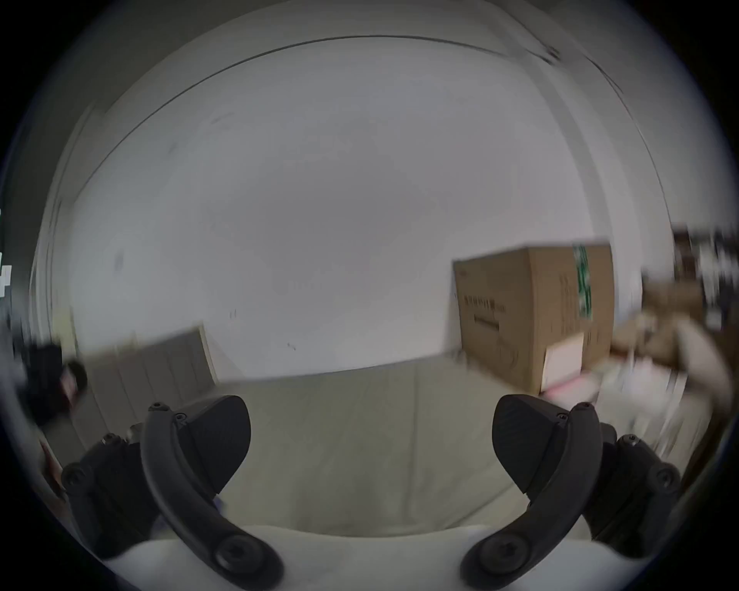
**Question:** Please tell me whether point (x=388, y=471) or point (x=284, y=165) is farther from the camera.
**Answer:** Point (x=284, y=165).

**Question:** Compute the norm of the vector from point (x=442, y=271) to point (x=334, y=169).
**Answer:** 81.7 centimeters.

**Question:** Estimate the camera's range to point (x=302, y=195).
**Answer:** 107.7 centimeters.

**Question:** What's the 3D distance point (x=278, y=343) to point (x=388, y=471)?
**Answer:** 91.1 centimeters.

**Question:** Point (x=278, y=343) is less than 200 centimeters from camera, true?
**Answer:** Yes.

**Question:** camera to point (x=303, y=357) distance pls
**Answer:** 111.9 centimeters.

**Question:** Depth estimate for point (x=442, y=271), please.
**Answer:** 112.1 centimeters.

